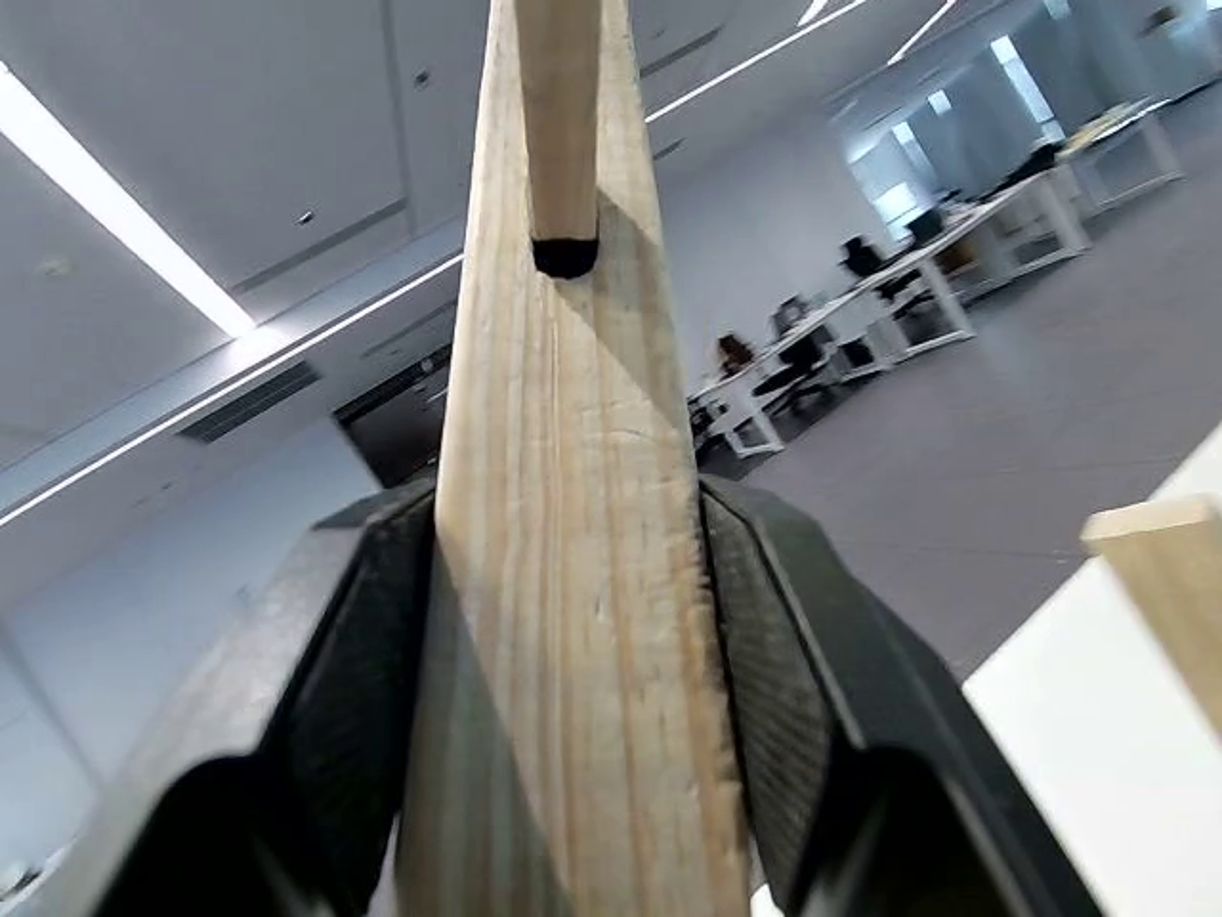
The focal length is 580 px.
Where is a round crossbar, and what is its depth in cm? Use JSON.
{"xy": [560, 115], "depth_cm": 9.1}
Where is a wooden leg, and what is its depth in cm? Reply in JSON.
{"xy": [564, 572], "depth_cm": 8.4}
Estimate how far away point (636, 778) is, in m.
0.072
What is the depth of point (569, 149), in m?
0.096
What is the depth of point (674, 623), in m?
0.079
